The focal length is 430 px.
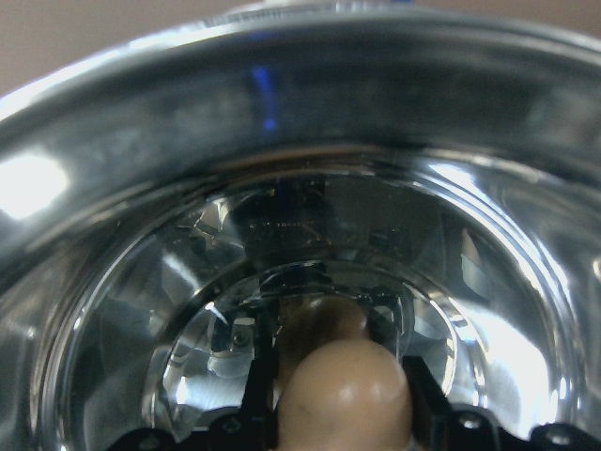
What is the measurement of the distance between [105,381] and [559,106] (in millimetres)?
146

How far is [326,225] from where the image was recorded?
0.481 feet

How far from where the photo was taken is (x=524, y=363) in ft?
0.536

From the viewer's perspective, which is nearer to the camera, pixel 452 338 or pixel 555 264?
pixel 555 264

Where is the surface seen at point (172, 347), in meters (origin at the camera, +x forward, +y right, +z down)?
(0.150, -0.046, 0.042)

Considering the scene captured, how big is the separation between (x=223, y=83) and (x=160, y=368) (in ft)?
0.360

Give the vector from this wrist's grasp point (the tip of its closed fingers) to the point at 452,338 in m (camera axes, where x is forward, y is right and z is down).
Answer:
(0.005, 0.044, -0.015)

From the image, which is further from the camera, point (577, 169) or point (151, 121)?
point (577, 169)

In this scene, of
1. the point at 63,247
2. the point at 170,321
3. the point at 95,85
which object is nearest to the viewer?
the point at 95,85

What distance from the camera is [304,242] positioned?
15.0 cm

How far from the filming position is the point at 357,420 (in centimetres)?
12.3

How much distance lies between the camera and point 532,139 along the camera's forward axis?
96 mm

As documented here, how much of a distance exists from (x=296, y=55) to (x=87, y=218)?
0.057 metres

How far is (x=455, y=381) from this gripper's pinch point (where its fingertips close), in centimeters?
4.7

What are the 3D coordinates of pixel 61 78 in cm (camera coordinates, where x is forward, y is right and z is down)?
(7.4, -4.1, -2.5)

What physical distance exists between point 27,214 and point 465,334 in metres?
0.147

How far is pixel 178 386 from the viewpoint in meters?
0.151

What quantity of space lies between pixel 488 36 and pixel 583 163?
4.0 cm

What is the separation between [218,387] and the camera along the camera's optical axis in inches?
6.08

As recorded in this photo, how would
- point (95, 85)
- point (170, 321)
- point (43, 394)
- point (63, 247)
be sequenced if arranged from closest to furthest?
point (95, 85)
point (63, 247)
point (43, 394)
point (170, 321)

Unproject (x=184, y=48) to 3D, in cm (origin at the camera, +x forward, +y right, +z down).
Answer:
(7.2, -2.0, -2.9)

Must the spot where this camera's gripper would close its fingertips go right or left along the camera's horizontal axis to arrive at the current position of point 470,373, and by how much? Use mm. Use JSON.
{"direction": "right", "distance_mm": 53}

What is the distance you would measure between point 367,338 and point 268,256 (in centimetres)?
4.5

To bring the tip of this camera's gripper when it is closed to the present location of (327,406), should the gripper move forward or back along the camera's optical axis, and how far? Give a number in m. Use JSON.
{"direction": "back", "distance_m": 0.036}

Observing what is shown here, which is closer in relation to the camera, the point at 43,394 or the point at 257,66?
the point at 257,66

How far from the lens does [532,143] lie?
0.318 feet

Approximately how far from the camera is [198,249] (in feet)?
0.467
